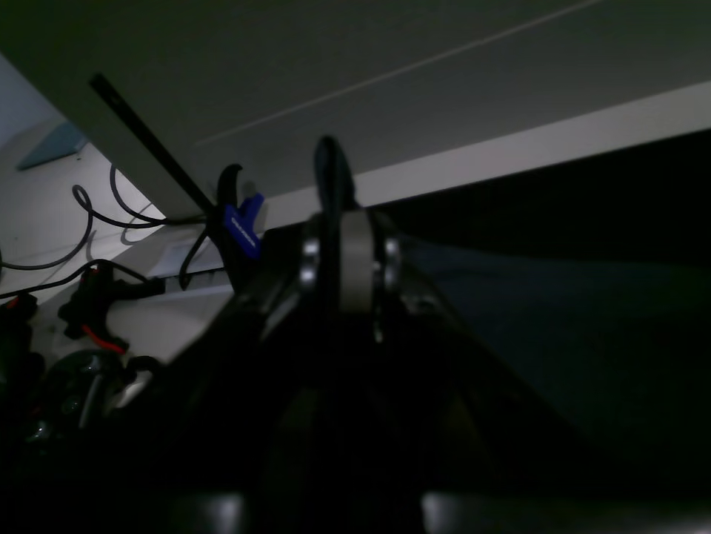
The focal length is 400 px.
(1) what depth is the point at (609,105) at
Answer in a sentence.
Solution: In camera coordinates, the point at (609,105) has a depth of 0.359 metres.
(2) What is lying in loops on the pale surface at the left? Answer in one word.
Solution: Cable
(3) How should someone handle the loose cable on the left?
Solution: Gently, without yanking it.
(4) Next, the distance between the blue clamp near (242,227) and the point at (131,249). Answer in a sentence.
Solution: The real-world distance between the blue clamp near (242,227) and the point at (131,249) is approximately 0.281 metres.
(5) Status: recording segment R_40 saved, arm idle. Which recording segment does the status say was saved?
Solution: The saved segment is R_40.
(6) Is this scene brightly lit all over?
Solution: No, it's mostly dark.
